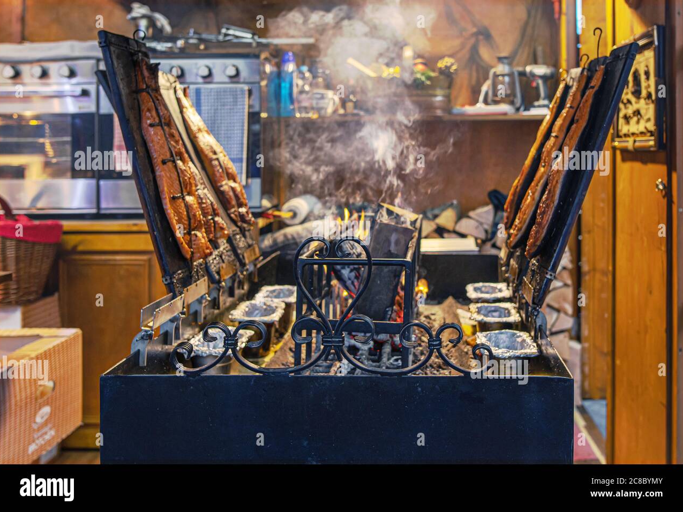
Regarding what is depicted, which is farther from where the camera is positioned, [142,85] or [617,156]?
[617,156]

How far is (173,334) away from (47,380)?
129cm

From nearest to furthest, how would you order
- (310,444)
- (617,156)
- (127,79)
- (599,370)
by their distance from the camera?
(310,444) < (127,79) < (617,156) < (599,370)

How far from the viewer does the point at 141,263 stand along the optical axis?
384cm

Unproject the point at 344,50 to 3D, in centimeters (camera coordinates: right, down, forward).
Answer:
(2, -152, 491)

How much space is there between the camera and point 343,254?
1.94m

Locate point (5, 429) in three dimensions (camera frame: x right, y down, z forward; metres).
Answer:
(-1.44, 0.75, 2.86)

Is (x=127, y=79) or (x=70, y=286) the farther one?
(x=70, y=286)

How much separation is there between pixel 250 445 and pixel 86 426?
8.15 feet

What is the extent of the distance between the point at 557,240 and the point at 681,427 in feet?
3.34

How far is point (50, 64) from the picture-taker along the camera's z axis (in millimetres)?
3919

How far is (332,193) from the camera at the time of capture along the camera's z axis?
5.01 meters

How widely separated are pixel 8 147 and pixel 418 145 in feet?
9.01

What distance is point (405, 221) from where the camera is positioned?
2.87 metres

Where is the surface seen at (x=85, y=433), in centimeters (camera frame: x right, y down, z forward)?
(-151, 105, 393)

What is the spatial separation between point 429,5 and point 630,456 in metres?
3.37

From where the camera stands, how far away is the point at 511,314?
250cm

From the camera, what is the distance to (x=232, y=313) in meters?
2.51

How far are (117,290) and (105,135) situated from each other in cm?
92

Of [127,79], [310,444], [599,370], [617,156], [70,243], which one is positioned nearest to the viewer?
[310,444]

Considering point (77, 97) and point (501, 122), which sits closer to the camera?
point (77, 97)

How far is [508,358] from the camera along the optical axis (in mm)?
1986
